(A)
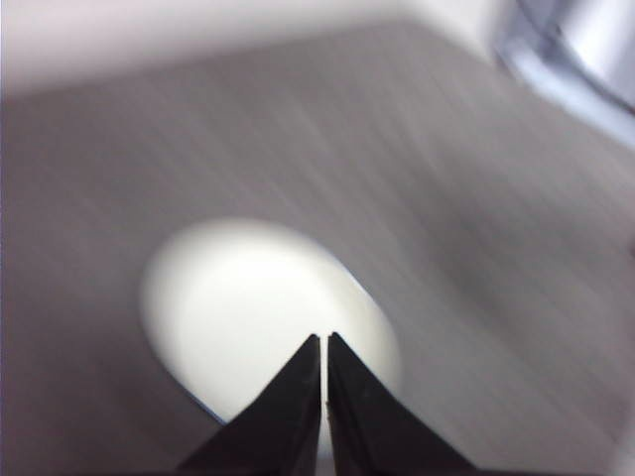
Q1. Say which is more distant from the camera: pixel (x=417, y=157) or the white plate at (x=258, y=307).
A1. pixel (x=417, y=157)

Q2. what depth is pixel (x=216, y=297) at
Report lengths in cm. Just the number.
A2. 42.8

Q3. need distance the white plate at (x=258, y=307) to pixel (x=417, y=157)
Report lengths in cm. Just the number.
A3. 36.9

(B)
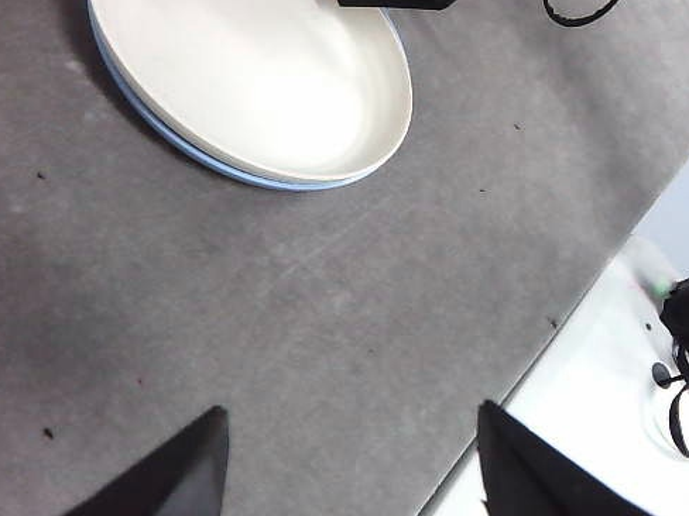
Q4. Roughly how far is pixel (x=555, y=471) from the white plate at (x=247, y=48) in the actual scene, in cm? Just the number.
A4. 35.8

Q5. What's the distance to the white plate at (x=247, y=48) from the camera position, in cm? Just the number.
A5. 39.9

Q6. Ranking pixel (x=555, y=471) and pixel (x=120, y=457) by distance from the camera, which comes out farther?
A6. pixel (x=120, y=457)

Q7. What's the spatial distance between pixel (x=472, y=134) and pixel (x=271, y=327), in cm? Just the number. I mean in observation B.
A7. 23.2

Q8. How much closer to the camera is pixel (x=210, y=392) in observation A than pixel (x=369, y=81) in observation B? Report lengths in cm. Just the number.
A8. 6.4

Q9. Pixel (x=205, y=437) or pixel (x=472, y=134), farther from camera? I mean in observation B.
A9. pixel (x=472, y=134)

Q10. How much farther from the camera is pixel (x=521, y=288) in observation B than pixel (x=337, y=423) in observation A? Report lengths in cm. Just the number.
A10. 34.4

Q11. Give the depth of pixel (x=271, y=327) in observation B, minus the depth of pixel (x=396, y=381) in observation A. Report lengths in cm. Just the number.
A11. -7.9

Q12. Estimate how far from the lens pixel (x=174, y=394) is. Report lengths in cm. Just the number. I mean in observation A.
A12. 36.6

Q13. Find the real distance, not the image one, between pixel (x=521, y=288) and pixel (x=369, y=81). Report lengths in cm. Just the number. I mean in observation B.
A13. 17.6

